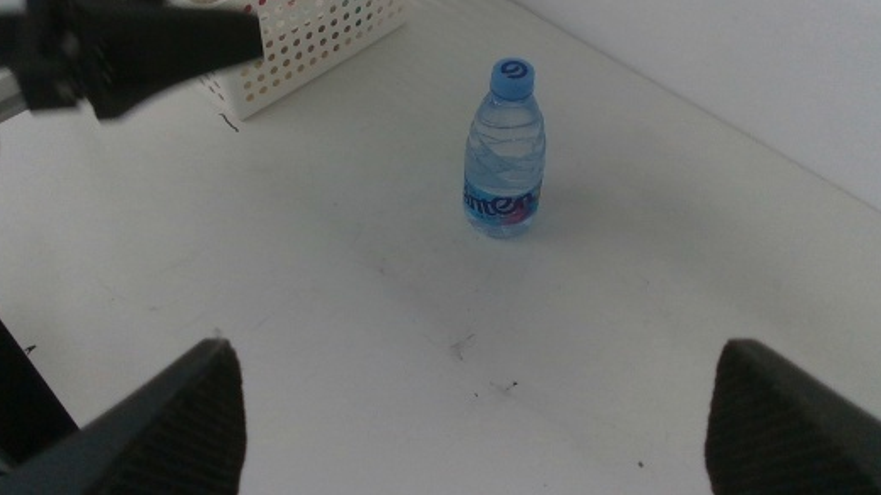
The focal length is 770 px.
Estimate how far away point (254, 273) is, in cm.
64.0
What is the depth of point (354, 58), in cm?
81.7
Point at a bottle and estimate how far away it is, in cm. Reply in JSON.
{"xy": [507, 151], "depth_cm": 58.2}
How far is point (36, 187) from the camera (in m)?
0.702
